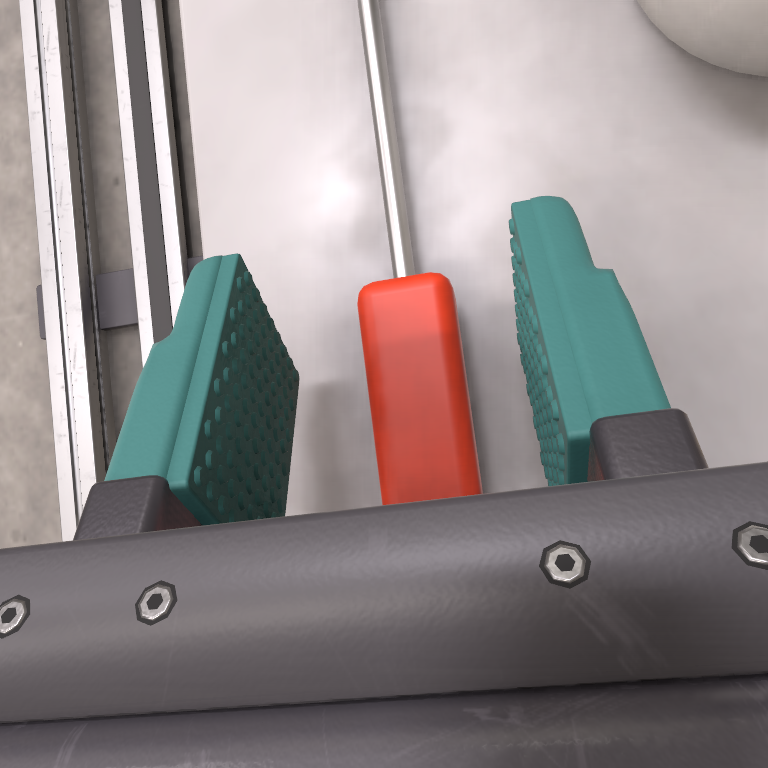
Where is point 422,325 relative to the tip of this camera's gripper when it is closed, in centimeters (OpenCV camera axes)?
(0.8, 0.3, 1.7)

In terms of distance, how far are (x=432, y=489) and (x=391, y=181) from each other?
0.08 meters

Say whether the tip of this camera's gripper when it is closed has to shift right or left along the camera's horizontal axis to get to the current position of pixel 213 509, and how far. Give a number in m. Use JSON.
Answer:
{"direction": "left", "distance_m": 0.027}

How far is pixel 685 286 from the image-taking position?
160 millimetres

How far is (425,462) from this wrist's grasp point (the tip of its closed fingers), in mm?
39

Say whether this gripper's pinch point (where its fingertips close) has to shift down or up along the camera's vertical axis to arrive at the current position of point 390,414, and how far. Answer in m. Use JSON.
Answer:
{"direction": "down", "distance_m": 0.024}

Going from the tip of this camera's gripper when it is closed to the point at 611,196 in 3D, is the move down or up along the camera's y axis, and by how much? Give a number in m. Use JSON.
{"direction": "up", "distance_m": 0.032}

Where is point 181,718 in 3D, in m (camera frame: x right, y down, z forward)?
(-0.019, 0.032, 0.060)

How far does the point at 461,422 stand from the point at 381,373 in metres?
0.02

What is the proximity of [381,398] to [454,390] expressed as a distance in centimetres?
1.7

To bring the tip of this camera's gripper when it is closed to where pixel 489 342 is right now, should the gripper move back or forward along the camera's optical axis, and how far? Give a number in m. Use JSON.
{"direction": "forward", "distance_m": 0.036}

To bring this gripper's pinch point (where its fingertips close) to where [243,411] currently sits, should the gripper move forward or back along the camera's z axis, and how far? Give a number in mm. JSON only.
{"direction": "back", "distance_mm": 20}

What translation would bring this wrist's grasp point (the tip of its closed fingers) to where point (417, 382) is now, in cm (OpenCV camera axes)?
(0.6, 1.7, 1.7)

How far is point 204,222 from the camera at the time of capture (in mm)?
182

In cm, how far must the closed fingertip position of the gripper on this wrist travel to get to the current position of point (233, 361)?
3.7

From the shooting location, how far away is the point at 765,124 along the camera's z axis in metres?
0.16

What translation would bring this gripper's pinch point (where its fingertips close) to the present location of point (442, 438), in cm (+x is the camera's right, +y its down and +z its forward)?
(1.2, 3.0, 1.5)

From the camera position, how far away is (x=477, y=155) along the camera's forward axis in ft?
0.56

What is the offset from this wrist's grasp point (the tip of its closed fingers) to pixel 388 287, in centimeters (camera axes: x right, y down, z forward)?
(0.0, -0.6, 2.0)

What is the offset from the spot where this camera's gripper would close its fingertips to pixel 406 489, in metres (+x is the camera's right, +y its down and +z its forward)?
(0.004, 0.042, 0.015)
